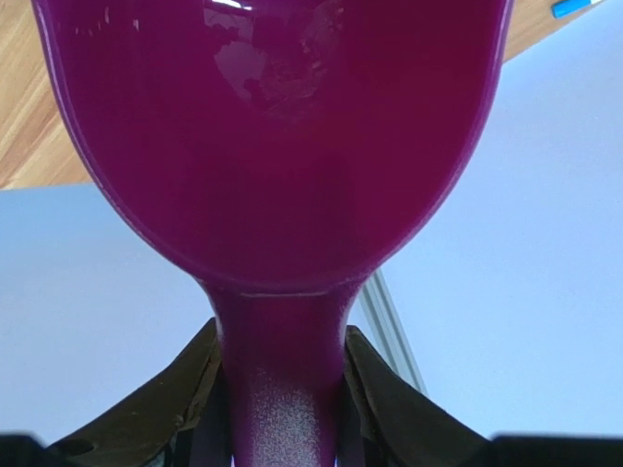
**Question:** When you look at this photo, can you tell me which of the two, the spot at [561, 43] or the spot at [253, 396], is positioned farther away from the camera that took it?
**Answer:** spot at [561, 43]

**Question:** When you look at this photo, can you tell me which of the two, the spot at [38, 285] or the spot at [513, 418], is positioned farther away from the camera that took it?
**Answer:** spot at [513, 418]

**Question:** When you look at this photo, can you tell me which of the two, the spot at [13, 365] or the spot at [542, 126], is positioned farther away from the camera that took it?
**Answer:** spot at [542, 126]

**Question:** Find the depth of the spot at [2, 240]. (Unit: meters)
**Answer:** 0.531

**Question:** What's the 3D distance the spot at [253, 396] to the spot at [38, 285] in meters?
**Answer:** 0.503

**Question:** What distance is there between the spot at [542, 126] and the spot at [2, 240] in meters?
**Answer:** 0.556

